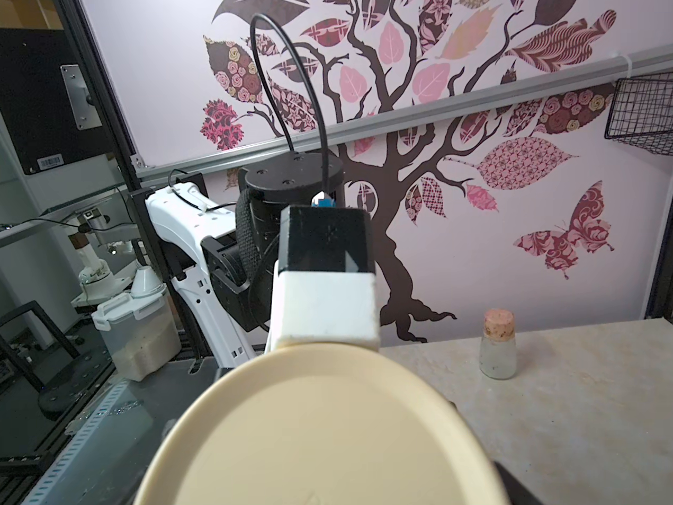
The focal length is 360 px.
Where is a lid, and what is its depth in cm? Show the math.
Pixel: (320, 496)
Edges: (143, 478), (499, 478)
Apparent span = 499 - 143 = 356 px
Physical span: about 7.4 cm
Depth = focal length * physical span / apparent span = 360 * 7.4 / 356 = 7.5 cm
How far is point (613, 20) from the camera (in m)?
0.554
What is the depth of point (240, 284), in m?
0.270
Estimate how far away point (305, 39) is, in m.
0.607
